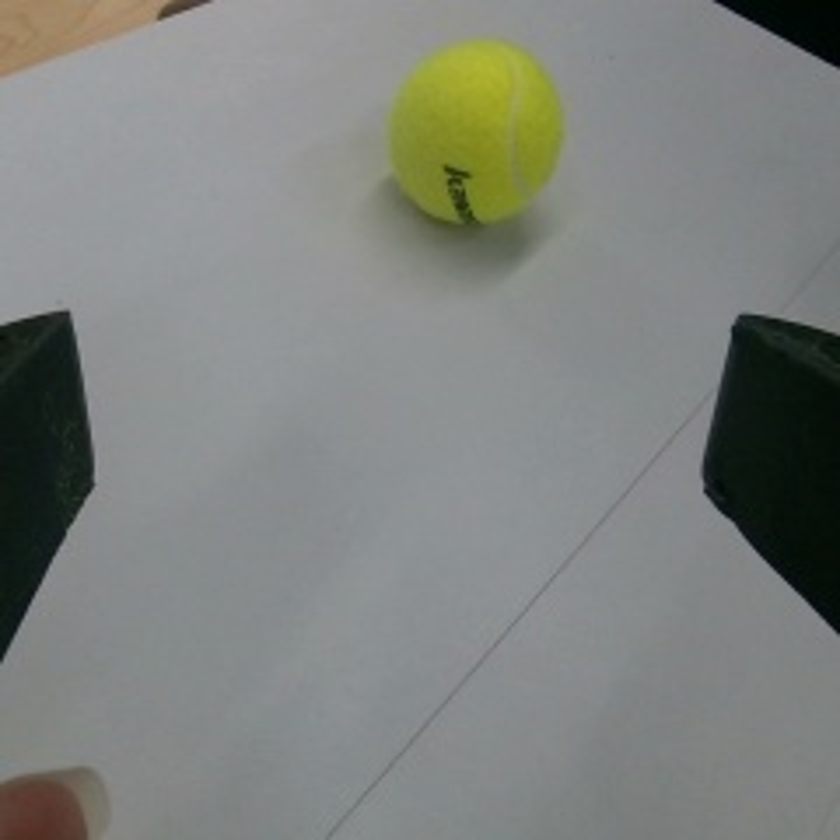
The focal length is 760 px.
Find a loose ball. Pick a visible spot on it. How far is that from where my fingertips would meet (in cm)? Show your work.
Where the fingertips would meet: pixel (383, 387), depth ≈ 10.8 cm
Loose ball: pixel (474, 134), depth ≈ 26.3 cm
Ahead = object depth - fingertip depth = 26.3 - 10.8 = 15.5 cm
Right of the fingertips ≈ 3.8 cm
Down from the fingertips ≈ -9.4 cm
Straight-line distance = √(ahead² + right² + down²) = √(15.5² + 3.8² + (-9.4)²) = 18.5 cm
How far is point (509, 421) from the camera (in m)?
0.26
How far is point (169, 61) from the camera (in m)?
0.35
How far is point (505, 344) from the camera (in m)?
0.28
